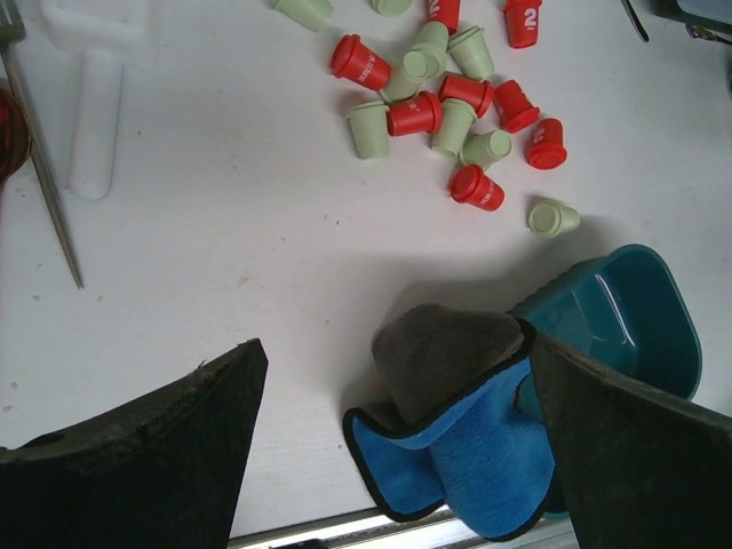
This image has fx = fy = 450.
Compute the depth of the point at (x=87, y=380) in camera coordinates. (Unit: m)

approximately 0.306 metres

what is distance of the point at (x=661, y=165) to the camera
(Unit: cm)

approximately 52.0 centimetres

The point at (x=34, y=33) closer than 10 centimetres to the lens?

no

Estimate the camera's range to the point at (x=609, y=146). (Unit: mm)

approximately 491 millimetres

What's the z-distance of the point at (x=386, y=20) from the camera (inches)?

approximately 15.8 inches

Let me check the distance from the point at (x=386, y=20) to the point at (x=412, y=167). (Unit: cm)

approximately 13.6 centimetres

